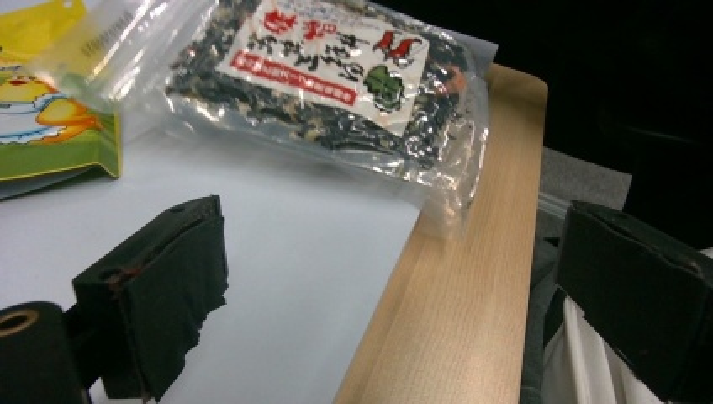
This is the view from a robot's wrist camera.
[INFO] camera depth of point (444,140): 9.3 in
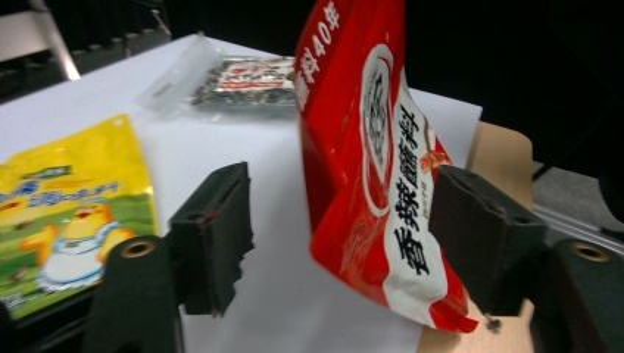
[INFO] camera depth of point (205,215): 2.9 in
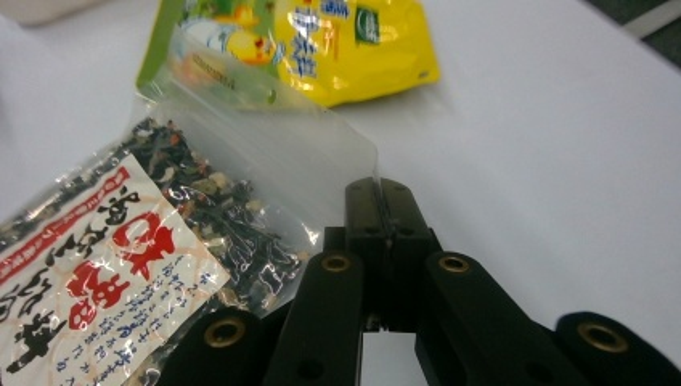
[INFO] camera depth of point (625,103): 9.8 in
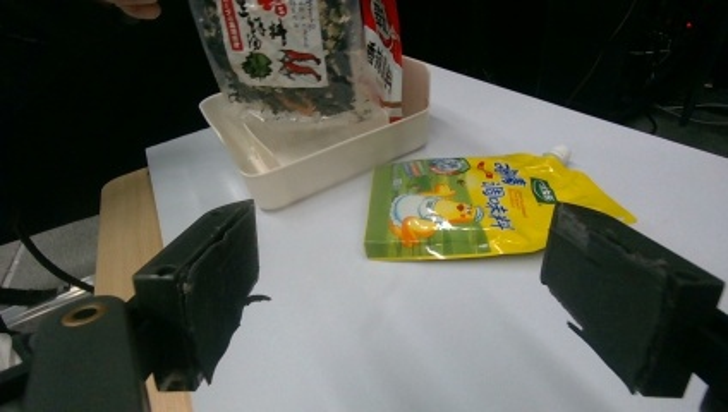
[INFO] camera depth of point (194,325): 2.6 in
